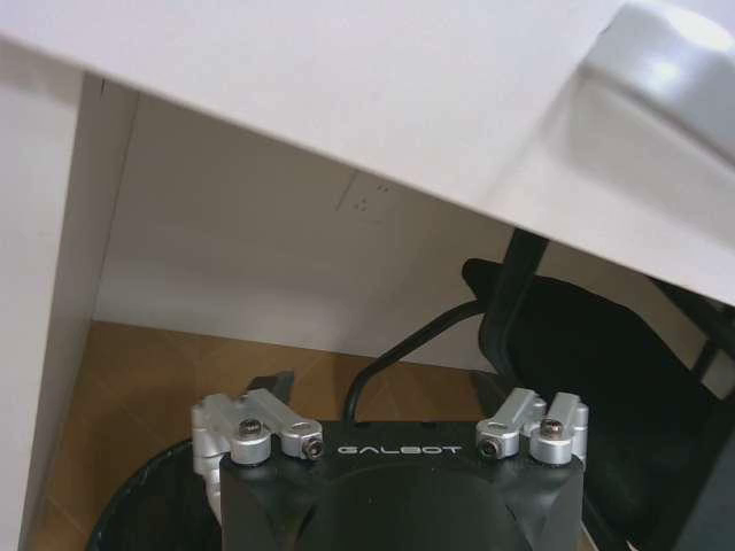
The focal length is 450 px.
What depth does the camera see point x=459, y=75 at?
approx. 15.5 centimetres
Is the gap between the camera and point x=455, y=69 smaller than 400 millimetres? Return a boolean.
true
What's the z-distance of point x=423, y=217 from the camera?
approx. 82.8 centimetres
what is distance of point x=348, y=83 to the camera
approx. 14.7 centimetres
